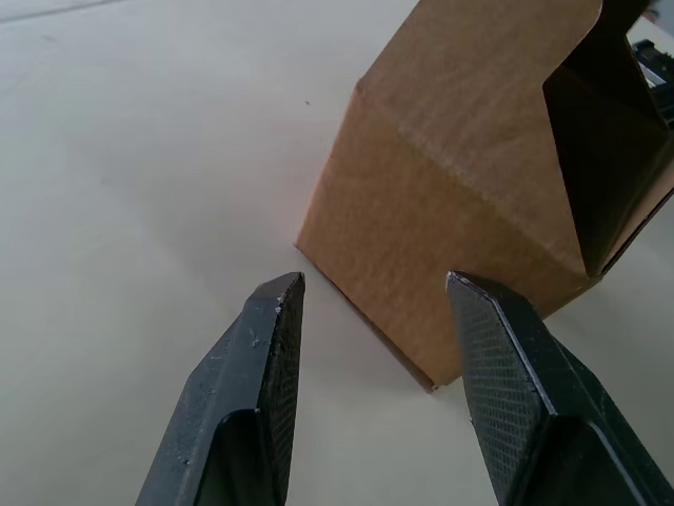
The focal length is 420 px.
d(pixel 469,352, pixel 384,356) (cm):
4.7
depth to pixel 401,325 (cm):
12.5
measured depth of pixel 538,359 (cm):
6.2
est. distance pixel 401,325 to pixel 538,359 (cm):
6.4
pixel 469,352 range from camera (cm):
8.5
